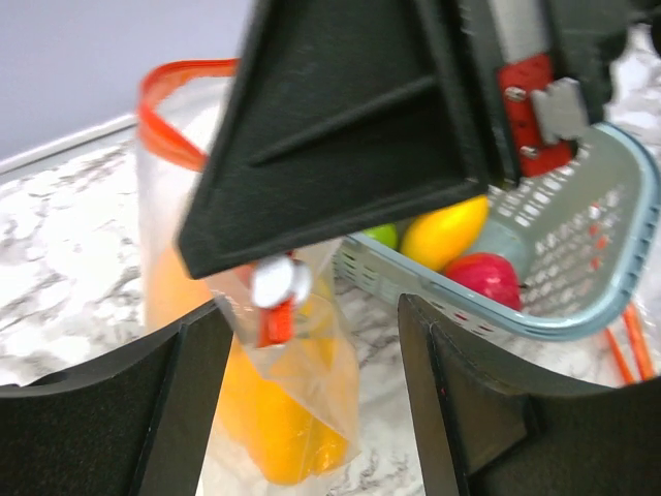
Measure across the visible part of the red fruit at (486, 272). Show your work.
Physical span ~ 6.2 cm
Edge pixels: (458, 259), (519, 289)
Span in pixels = sqrt((519 - 458)**2 + (289 - 259)**2) = 68 px
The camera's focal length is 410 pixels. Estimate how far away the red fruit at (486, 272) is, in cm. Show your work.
Depth = focal length * physical span / span in pixels = 410 * 6.2 / 68 = 37.4 cm
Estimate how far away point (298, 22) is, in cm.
9.0
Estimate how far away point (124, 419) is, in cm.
7.1
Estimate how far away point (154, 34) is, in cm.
49.4
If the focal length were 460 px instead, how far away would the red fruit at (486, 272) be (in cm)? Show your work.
Depth = focal length * physical span / span in pixels = 460 * 6.2 / 68 = 41.9 cm
